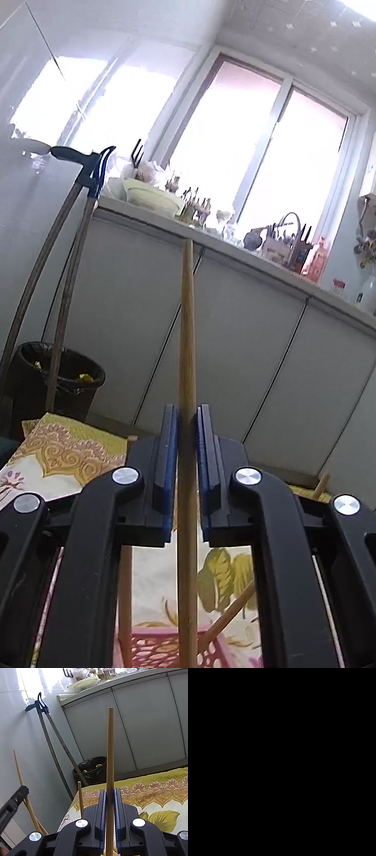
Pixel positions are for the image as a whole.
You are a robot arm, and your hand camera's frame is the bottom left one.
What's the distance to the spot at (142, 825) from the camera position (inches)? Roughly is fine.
3 inches
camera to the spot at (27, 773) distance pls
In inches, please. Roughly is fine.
27 inches
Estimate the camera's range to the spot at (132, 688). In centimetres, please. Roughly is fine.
90 centimetres
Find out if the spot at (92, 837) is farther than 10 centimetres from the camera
no
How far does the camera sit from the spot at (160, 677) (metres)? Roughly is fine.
0.81 metres
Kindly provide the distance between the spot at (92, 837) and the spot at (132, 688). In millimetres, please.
1021 millimetres
